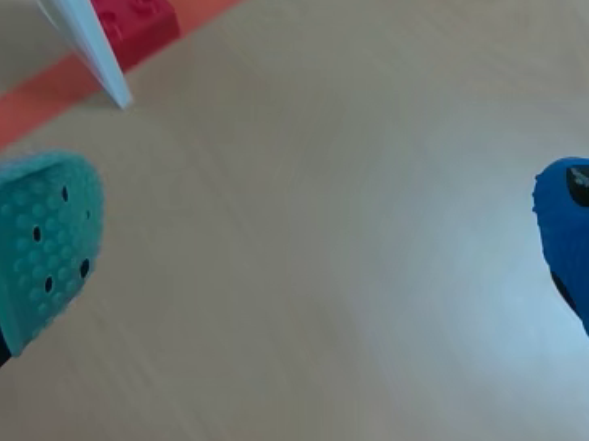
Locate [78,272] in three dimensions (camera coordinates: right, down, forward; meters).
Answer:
(-0.040, 0.009, 0.125)

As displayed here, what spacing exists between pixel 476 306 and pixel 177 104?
0.454ft

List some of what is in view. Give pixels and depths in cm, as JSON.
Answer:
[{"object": "red brick", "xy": [130, 0], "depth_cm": 24.3}]

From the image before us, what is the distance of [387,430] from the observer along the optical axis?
22.5 centimetres

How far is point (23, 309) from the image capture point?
0.11 meters

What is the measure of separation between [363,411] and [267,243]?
69mm

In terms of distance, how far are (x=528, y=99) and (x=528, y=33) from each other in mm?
30

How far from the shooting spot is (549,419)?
222mm

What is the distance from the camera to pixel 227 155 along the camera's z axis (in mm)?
248

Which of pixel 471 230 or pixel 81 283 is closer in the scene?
pixel 81 283

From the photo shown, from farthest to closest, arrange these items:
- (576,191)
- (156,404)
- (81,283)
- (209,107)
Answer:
(209,107) > (156,404) > (81,283) > (576,191)

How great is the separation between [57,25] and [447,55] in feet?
0.51

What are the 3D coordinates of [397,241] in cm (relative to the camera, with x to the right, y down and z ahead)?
(3.9, 0.8, 23.8)

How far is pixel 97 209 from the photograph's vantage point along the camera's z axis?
0.422 feet

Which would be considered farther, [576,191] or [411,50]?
[411,50]

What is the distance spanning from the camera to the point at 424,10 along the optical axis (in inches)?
10.08

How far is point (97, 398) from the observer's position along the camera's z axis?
0.765 ft

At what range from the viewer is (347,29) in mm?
256
